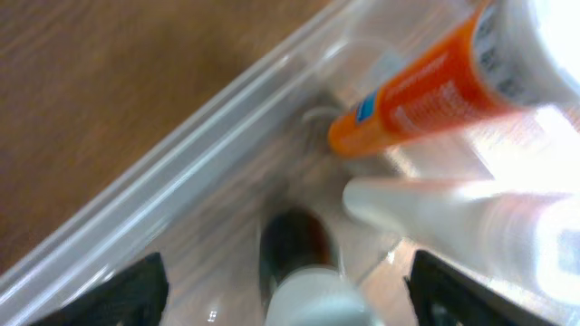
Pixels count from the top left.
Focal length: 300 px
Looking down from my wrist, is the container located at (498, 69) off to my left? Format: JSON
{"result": false}
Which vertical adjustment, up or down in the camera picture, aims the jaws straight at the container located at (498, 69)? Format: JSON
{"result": "up"}
